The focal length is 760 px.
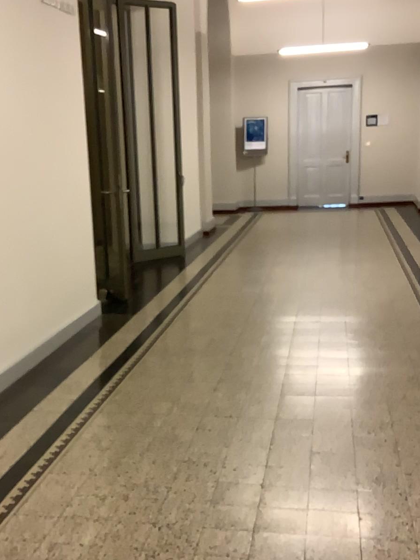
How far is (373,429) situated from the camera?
390 cm

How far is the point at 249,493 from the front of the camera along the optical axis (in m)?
3.24

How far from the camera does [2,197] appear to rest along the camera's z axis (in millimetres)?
4778

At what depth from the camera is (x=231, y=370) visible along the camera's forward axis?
4.92m

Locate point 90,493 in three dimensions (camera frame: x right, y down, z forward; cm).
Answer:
(-52, 93, 326)

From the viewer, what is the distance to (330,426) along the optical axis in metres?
3.96

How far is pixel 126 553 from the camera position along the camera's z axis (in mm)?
2769

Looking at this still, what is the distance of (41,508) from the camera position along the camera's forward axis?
3137 mm

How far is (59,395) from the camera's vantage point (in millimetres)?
4499

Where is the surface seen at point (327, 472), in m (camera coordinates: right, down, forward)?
(0.53, 0.87, 3.43)

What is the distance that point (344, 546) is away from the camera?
9.20 feet
